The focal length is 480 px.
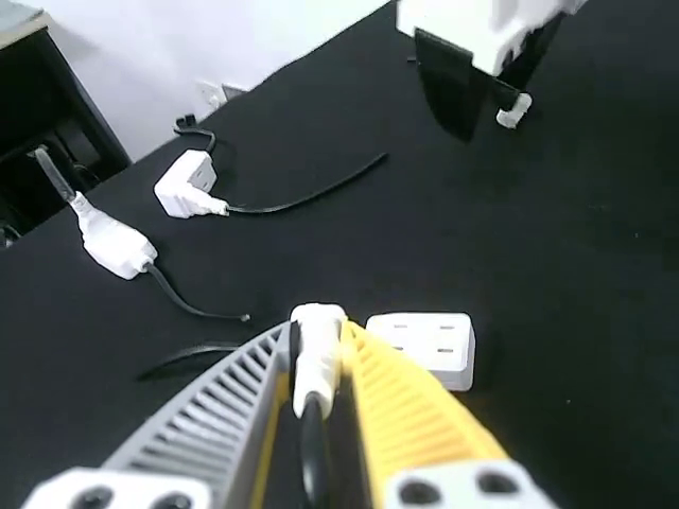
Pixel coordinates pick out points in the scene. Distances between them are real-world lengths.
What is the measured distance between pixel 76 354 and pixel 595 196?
32.3 centimetres

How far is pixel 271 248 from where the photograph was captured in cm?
31.8

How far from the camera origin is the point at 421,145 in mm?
356

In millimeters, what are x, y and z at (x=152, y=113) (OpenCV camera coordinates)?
(-515, -396, 1425)

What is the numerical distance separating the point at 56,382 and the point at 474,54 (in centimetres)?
28.4

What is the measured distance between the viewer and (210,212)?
0.360 meters

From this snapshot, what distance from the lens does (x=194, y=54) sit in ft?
4.048

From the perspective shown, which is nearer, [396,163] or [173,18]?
[396,163]

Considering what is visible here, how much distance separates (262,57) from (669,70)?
2.865 feet

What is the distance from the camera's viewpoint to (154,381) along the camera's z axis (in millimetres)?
269

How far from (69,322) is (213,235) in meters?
0.109

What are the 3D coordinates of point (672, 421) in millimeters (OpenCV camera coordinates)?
(135, 68, 188)

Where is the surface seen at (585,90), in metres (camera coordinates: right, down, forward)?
(0.186, -0.114, 0.349)

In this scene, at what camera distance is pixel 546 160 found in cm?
31.1

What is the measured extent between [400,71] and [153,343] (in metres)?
0.315

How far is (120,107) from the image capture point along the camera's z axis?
139.7 centimetres

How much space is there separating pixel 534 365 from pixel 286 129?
283mm

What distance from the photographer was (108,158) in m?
1.426

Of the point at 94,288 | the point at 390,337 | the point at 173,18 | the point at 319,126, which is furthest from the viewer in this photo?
the point at 173,18

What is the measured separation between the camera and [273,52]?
1029 millimetres

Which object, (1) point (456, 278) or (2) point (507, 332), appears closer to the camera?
(2) point (507, 332)

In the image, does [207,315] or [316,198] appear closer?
[207,315]

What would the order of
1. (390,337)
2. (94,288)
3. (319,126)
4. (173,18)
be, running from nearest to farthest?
(390,337) → (94,288) → (319,126) → (173,18)
